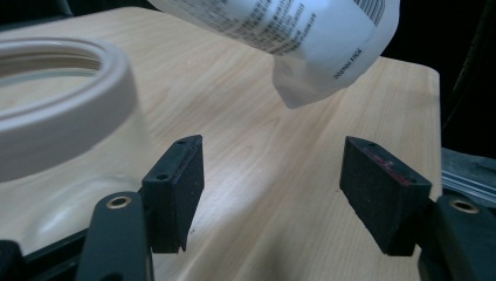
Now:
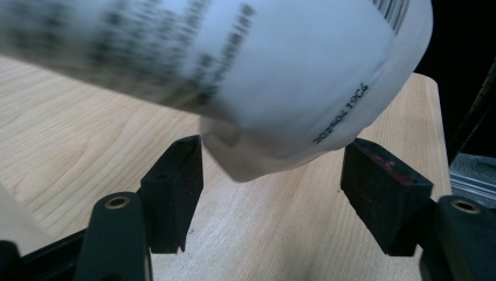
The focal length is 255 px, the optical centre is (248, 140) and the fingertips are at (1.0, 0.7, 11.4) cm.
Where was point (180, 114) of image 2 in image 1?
[217, 83]
